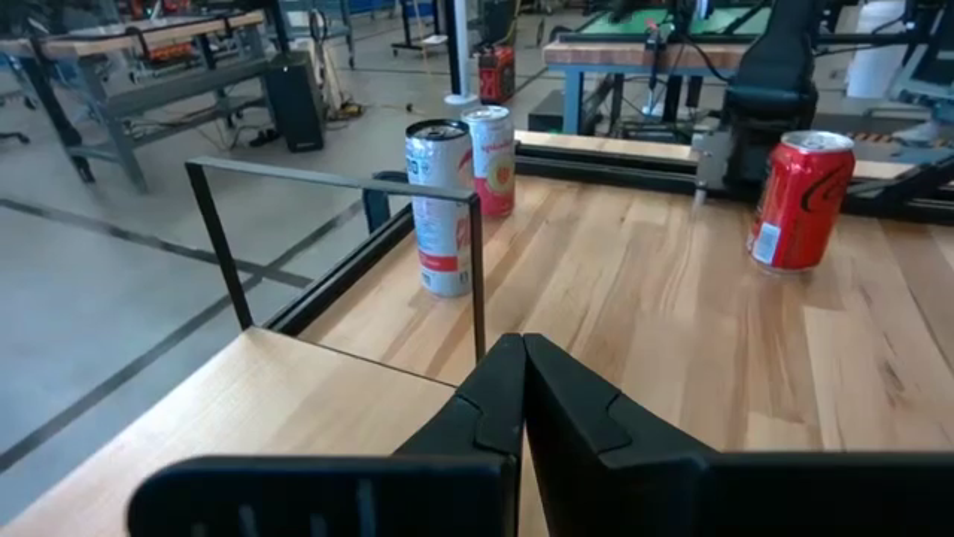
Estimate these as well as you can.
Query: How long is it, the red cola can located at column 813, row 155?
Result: ~128 mm.
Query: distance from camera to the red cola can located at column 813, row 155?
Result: ~402 mm.
